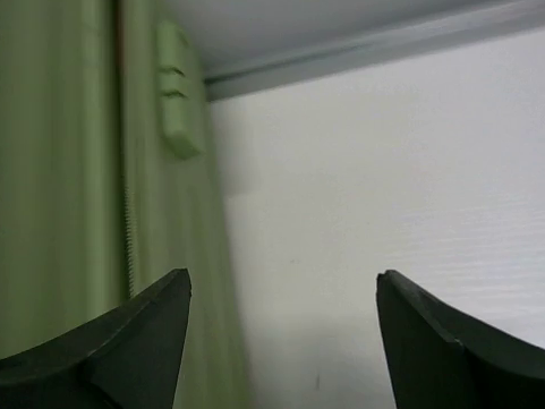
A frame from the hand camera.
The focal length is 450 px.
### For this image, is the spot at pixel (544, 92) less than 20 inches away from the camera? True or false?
true

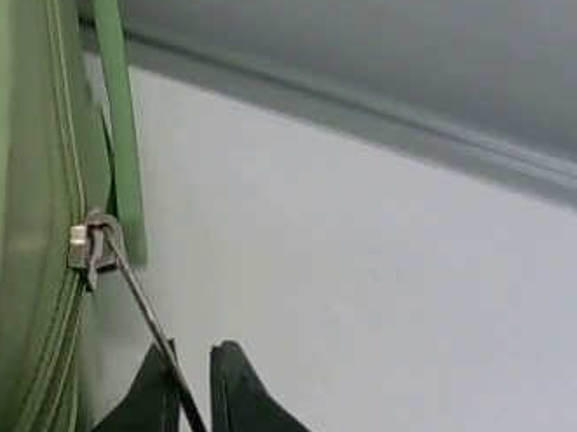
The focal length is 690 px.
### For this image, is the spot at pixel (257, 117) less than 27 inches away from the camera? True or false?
true

